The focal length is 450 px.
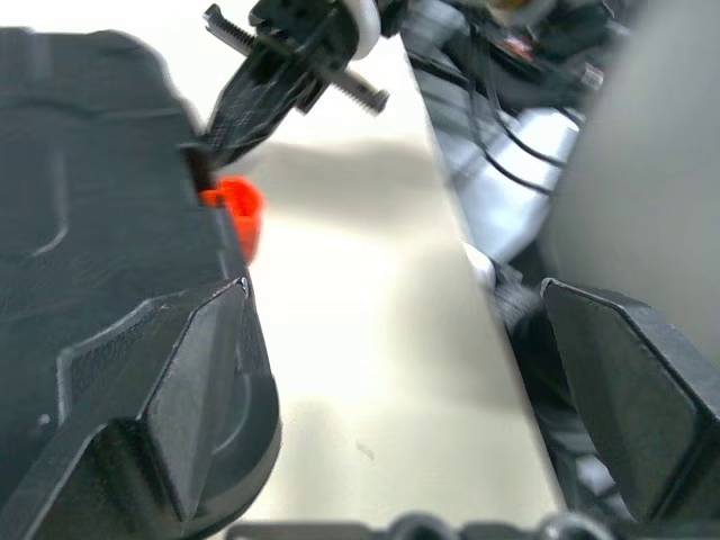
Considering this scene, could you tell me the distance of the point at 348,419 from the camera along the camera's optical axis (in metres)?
0.190

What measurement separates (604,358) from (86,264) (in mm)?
145

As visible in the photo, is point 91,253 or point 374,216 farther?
point 374,216

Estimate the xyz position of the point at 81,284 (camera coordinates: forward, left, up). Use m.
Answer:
(0.134, 0.085, -0.004)

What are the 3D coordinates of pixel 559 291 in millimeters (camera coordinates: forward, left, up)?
(96, -43, -4)

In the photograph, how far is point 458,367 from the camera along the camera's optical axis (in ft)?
0.723

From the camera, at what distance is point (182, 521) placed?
69 mm

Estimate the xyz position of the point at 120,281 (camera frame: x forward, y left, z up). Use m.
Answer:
(0.138, 0.075, -0.003)

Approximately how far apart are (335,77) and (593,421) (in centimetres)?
20.4

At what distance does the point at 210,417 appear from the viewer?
0.079 m

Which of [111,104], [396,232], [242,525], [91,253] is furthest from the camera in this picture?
[396,232]

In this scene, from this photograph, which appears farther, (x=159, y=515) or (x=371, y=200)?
(x=371, y=200)

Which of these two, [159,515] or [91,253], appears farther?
[91,253]

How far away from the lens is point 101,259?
14.2 centimetres

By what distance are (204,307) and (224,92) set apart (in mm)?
178

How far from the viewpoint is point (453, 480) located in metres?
0.184

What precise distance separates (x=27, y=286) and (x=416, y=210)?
0.210 metres

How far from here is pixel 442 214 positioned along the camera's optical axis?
0.949 ft

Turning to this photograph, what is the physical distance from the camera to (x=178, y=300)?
0.081 metres

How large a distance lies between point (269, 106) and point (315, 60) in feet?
0.106

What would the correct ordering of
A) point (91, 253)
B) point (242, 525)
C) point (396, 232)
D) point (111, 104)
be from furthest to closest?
point (396, 232) → point (111, 104) → point (91, 253) → point (242, 525)

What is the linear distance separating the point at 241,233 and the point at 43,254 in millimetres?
79

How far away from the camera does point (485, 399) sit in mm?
213
